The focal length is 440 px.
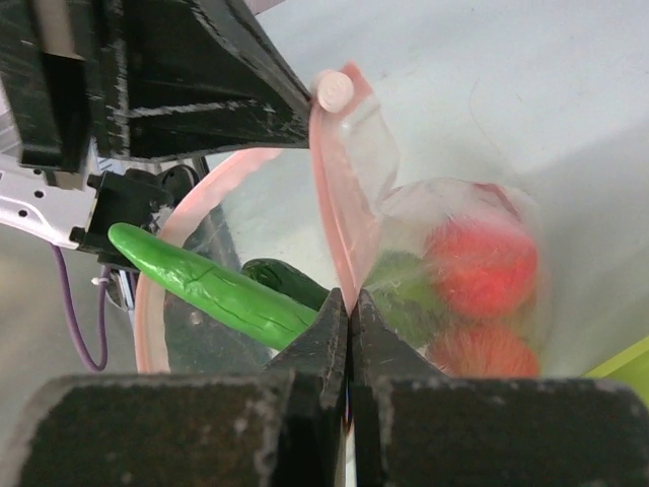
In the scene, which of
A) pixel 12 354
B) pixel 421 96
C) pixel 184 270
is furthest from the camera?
pixel 12 354

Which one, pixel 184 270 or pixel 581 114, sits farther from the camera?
pixel 581 114

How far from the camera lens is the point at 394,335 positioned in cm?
9.8

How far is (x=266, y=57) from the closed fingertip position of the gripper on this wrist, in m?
0.087

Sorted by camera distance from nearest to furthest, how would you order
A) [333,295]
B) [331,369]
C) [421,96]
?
[331,369], [333,295], [421,96]

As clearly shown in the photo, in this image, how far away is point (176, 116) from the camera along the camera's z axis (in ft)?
0.528

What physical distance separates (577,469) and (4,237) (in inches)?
27.93

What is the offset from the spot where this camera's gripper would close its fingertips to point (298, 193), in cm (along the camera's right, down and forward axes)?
(-3.8, -7.5, 35.1)

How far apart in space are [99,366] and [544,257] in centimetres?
49.3

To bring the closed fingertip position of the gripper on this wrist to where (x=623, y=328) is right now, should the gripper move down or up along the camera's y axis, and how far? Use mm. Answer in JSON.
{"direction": "down", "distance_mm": 60}

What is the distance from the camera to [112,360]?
50.6cm

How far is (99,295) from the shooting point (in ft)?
1.731

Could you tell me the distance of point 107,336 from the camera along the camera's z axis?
1.690 ft

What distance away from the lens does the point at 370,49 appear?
0.520 meters

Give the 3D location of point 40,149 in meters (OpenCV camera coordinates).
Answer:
(-0.085, -0.028, 0.135)

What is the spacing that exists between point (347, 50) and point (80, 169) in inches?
17.81

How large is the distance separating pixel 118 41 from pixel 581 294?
41.8 centimetres

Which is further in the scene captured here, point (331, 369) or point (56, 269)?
point (56, 269)

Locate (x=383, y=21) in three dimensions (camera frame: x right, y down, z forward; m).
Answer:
(0.073, -0.269, 0.524)

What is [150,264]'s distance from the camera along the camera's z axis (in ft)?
0.639

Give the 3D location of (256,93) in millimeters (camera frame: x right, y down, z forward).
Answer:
(-25, -55, 161)

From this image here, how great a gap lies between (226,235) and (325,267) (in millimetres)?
125

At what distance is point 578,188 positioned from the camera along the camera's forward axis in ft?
1.373

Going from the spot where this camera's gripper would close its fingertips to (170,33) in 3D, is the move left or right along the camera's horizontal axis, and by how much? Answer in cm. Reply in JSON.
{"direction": "left", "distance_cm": 5.6}

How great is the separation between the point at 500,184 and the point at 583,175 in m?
0.081

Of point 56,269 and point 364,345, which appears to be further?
point 56,269

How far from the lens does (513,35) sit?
47.6cm
